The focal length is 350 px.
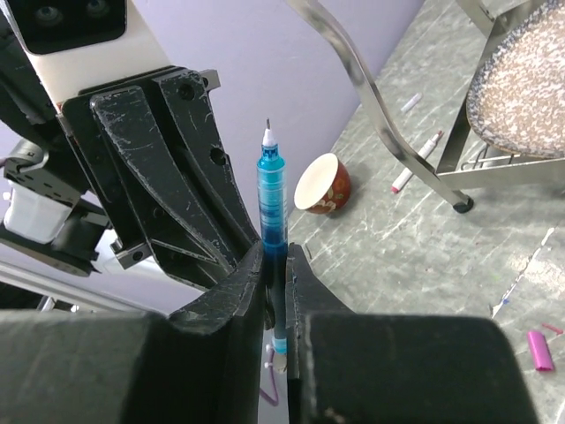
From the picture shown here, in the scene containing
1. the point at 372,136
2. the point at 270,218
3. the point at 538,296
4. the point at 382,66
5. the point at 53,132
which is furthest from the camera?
the point at 382,66

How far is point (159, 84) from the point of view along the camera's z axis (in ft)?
0.494

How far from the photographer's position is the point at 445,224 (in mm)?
437

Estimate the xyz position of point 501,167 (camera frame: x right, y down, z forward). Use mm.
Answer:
(198, -40, 320)

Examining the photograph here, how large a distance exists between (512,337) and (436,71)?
463mm

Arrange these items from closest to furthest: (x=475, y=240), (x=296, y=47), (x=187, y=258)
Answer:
(x=187, y=258), (x=475, y=240), (x=296, y=47)

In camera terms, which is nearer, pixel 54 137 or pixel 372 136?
pixel 54 137

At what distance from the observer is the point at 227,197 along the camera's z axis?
161mm

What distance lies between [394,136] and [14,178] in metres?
0.339

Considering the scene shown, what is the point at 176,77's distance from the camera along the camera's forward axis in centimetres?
15.5

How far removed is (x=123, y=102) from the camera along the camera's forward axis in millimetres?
144

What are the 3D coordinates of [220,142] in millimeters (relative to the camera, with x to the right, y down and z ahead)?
(-33, -33, 167)

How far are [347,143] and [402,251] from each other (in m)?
0.331

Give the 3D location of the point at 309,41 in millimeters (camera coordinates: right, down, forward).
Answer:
(43, -358, 734)

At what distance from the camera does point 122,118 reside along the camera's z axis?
5.67 inches

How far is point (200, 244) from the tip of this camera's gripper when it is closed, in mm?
45

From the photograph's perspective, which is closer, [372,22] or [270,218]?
[270,218]

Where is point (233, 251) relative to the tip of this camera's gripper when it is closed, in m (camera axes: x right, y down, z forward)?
(-0.020, 0.000, 0.007)

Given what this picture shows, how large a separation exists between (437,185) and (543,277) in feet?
0.454

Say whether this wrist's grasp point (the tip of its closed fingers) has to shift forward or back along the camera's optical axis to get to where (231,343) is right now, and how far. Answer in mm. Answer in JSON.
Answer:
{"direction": "back", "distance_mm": 98}

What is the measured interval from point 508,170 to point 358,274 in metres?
0.261

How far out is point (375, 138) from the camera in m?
0.660

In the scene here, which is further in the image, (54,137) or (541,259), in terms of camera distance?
(541,259)

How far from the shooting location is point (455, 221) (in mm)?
426

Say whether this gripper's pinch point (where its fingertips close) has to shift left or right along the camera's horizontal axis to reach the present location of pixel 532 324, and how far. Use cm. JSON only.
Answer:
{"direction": "right", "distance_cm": 22.4}

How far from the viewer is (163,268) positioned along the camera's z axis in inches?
7.53

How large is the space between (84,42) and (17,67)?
0.205ft
